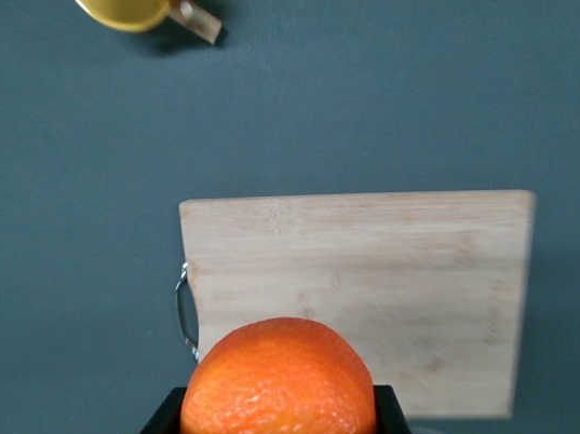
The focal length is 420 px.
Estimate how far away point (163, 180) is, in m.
0.41
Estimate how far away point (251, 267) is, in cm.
41.2
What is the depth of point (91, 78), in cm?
38.4
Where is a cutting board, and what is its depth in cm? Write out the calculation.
Location: (416, 274)
Edge pixels: (197, 307), (523, 303)
Size in pixels = √((523 − 197)² + (307 − 303)²) = 326 px
Actual size ≈ 32.4 cm
Depth = focal length × actual size / size in pixels = 420 × 32.4 / 326 = 41.7 cm
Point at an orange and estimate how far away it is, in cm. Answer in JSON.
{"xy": [279, 418], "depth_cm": 11.5}
